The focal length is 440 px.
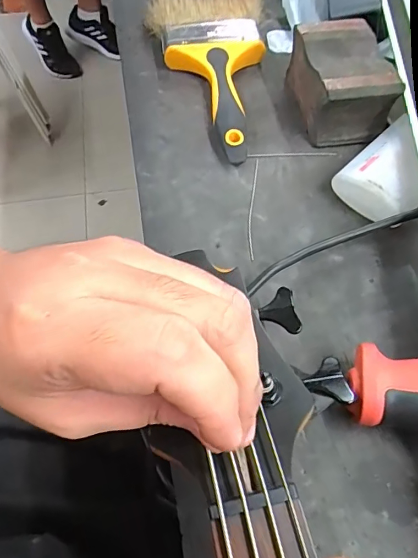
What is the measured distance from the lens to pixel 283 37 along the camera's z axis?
18.63 inches

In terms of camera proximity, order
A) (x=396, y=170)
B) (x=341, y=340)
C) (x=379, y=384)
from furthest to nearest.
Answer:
(x=396, y=170) > (x=341, y=340) > (x=379, y=384)

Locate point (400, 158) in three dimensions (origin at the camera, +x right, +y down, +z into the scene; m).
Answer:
(0.151, -0.095, 0.343)

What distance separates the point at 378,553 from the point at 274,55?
437 mm

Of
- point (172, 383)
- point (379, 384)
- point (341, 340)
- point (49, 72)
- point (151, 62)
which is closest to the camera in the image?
point (172, 383)

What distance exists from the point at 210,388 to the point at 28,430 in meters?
0.390

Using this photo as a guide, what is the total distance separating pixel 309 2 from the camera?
1.529ft

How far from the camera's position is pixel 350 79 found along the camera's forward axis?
1.136 ft

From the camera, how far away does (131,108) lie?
1.363 feet

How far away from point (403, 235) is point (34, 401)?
0.945ft

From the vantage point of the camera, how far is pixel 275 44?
0.458m

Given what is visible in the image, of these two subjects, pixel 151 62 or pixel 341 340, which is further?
pixel 151 62

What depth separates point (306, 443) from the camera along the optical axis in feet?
0.847

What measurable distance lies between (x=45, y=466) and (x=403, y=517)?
33.0cm

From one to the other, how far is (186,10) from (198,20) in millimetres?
18

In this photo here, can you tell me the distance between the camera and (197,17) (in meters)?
0.445

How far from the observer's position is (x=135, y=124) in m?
0.406

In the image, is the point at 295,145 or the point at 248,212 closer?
the point at 248,212

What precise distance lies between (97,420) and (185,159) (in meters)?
0.262

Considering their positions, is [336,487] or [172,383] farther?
[336,487]

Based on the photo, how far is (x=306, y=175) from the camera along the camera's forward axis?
1.211 ft

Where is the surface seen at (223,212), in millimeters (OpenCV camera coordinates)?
(11, -53, 349)

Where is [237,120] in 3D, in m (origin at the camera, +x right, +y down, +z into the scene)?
(0.025, -0.139, 0.385)
